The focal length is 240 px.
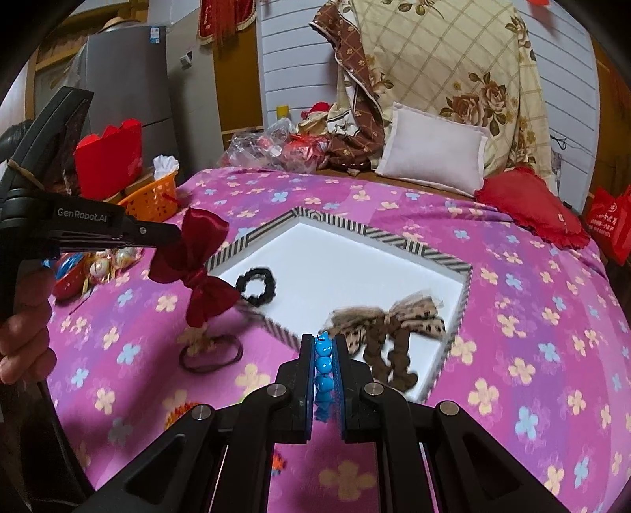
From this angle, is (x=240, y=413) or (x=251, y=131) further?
(x=251, y=131)

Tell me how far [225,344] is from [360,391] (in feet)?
0.75

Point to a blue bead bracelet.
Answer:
[324,371]

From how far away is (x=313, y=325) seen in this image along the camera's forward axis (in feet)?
0.93

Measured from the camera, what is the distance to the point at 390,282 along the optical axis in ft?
1.08

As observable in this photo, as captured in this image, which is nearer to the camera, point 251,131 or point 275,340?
point 275,340

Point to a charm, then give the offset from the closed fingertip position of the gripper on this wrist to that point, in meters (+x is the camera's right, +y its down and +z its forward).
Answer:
(211,349), offset (-0.126, 0.045, 0.130)

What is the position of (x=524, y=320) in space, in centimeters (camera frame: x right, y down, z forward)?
(30.5, 5.8, 25.9)

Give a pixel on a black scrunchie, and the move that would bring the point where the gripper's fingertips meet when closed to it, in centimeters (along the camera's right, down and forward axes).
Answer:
[256, 286], offset (-8.7, -2.8, 20.8)

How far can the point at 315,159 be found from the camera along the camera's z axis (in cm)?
86.2

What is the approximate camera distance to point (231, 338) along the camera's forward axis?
0.893ft

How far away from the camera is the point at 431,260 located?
0.34 m

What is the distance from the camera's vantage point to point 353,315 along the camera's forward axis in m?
0.25

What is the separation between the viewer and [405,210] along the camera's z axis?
468mm

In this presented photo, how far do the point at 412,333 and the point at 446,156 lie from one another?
2.523 feet

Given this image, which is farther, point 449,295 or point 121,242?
point 449,295

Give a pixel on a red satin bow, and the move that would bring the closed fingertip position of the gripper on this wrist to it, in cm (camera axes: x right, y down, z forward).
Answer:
(197, 264), offset (-10.5, -5.0, 6.3)

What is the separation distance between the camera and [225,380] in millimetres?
230

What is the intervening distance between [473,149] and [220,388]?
104.9 cm

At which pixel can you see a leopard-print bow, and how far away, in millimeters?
[394,320], 245 millimeters

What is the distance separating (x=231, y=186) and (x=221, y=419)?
75.1cm

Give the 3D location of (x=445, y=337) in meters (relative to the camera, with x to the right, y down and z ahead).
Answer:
(0.147, 0.066, 0.246)
